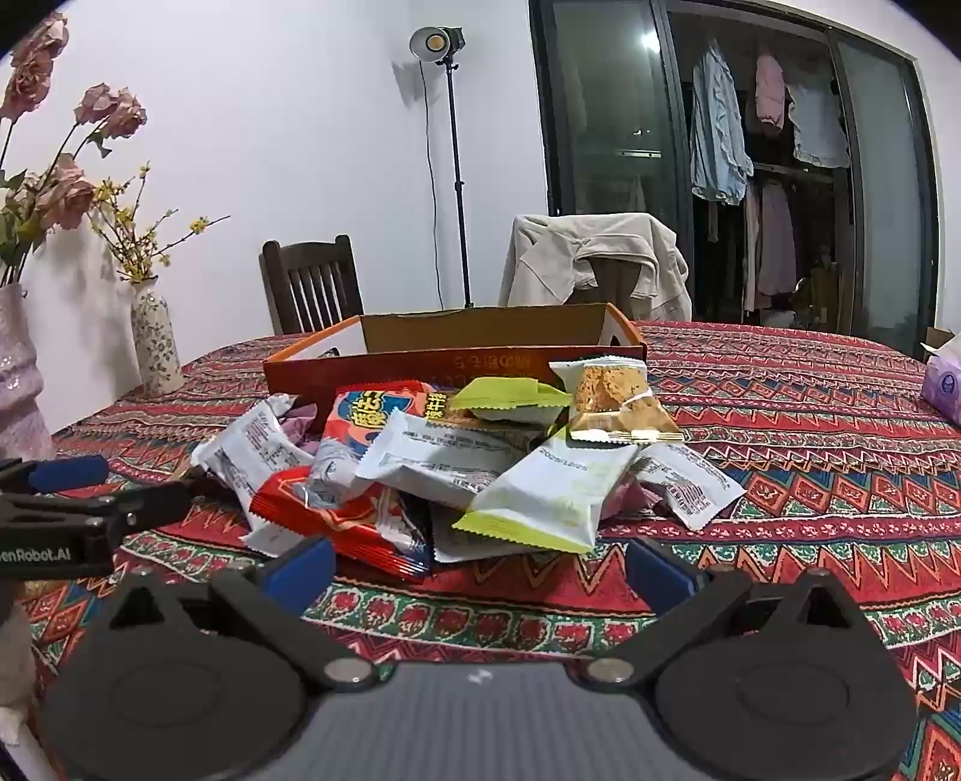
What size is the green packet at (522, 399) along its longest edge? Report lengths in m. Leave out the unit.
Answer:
0.055
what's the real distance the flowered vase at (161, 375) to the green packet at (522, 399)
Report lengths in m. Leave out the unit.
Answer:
0.645
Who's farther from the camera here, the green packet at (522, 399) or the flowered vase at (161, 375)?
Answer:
flowered vase
